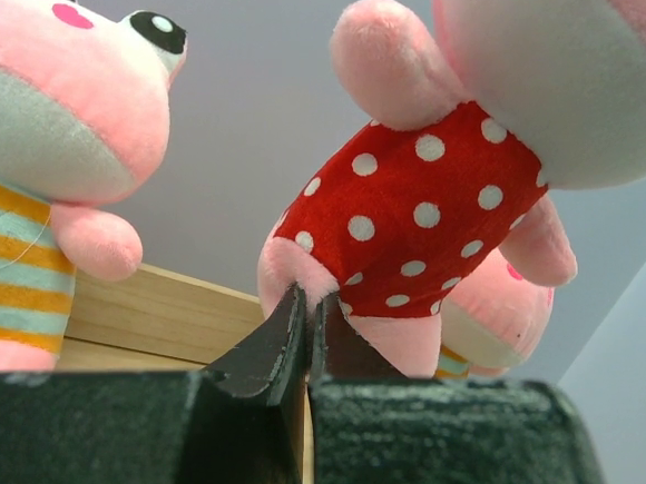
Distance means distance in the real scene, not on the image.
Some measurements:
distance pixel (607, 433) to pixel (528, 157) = 67 cm
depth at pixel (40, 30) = 17 cm
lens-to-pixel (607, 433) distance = 62 cm
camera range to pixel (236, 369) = 8 cm
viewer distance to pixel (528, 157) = 13 cm
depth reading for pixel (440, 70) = 12 cm
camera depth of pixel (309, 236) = 14 cm
